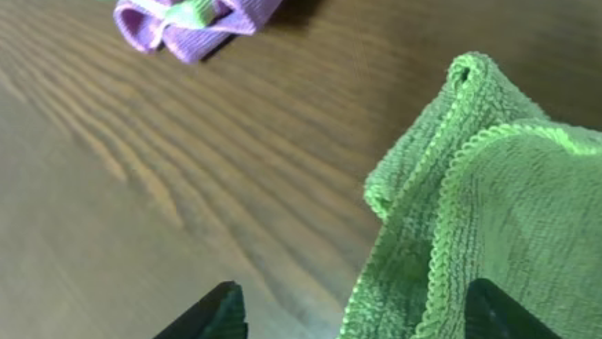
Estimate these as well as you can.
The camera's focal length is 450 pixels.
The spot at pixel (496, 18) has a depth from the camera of 0.199m.
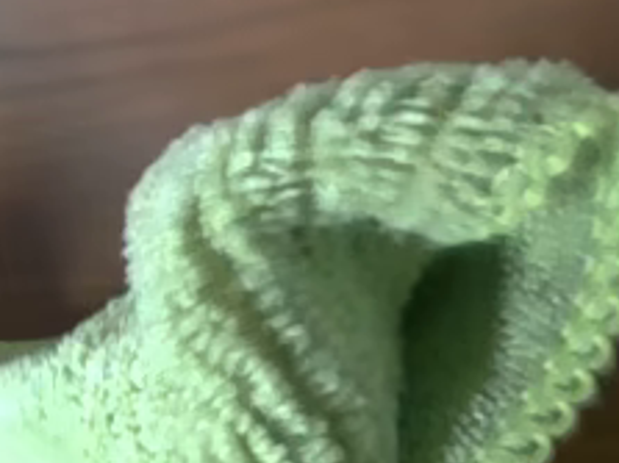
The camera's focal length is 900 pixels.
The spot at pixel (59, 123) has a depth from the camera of 0.300m.
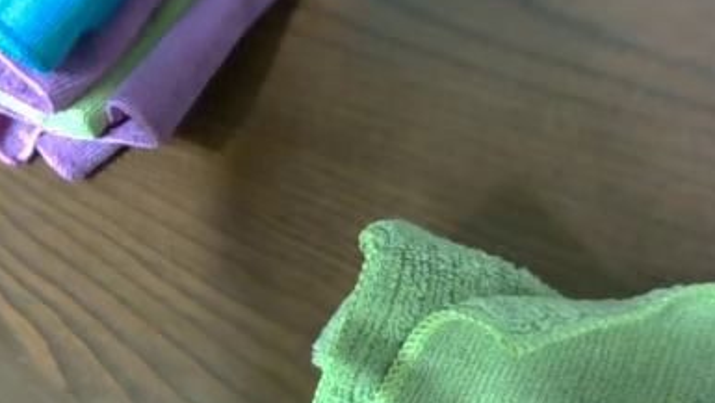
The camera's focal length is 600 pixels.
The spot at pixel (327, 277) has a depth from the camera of 0.235m.
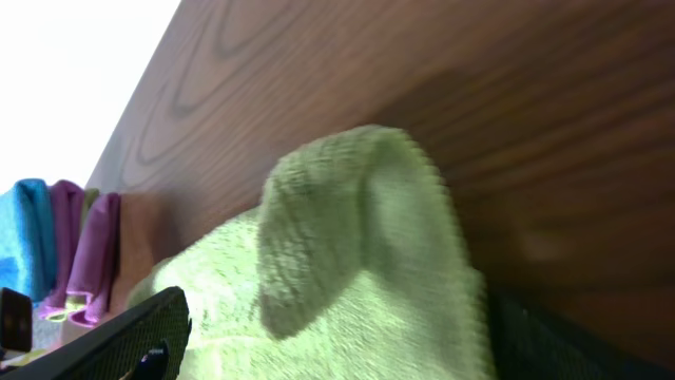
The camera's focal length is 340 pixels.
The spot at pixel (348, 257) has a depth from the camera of 0.104m.
